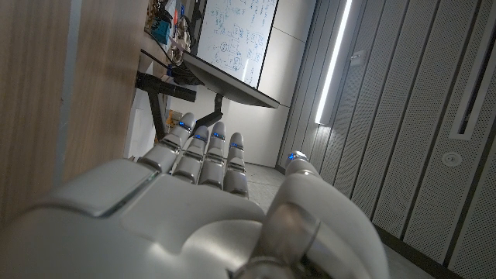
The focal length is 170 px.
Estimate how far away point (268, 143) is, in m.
2.58
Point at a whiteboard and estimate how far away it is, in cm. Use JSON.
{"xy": [236, 25], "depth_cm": 193.9}
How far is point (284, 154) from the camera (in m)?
2.51
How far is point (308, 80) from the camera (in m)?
2.31
